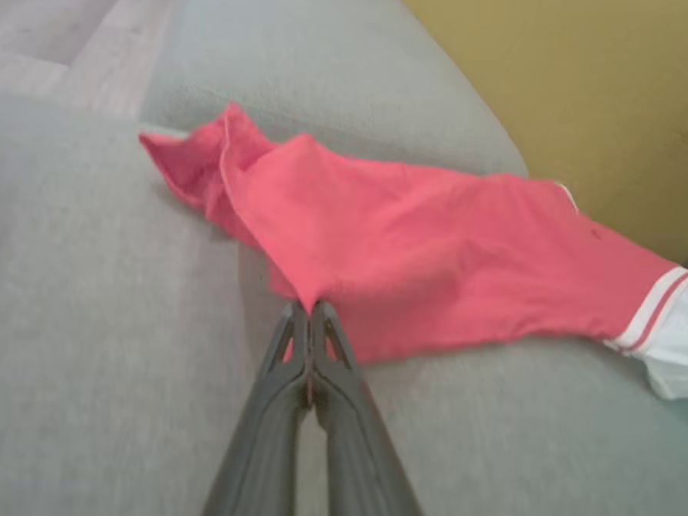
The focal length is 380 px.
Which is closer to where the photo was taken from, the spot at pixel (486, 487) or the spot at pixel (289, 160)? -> That's the spot at pixel (486, 487).
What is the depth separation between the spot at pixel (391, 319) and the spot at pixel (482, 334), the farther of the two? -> Roughly 3.1 cm.
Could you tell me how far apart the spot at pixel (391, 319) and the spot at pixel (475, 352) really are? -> The distance is about 6.1 cm.
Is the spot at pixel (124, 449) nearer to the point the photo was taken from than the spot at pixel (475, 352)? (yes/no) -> yes
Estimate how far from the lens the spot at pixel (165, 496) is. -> Depth: 11.8 cm.
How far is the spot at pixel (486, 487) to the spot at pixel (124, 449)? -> Around 15.3 cm, point to point.
